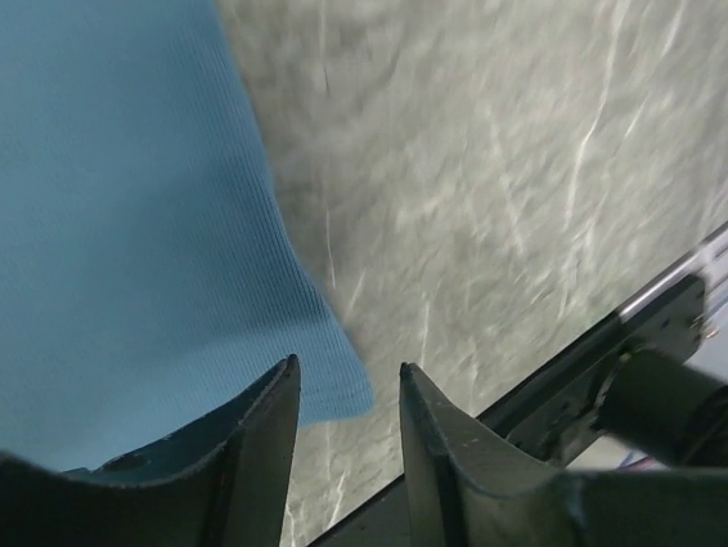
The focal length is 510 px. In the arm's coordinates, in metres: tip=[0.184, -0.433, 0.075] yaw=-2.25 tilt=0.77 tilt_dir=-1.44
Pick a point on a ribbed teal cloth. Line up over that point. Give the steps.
Ribbed teal cloth: pixel (134, 286)
Spot straight below the gripper: (272, 314)
Offset right in the image ≈ -0.046 m
Offset up in the image ≈ 0.018 m
Image right, in the arm's axes = (cos(yaw), sin(yaw)) = (cos(-2.25), sin(-2.25)) = (-0.628, -0.778)
Image up, in the arm's axes = (-sin(yaw), cos(yaw)) = (0.778, -0.628)
Move = offset right * image right + offset up * image up = -0.046 * (-0.628, -0.778) + 0.018 * (0.778, -0.628) = (0.043, 0.024) m
Target = tip + move = (0.184, -0.433) + (0.043, 0.024) = (0.227, -0.409) m
Distance to move = sqrt(0.043^2 + 0.024^2) = 0.049 m
Lined up before the move (within 0.02 m)? 0.049 >= 0.02, so no
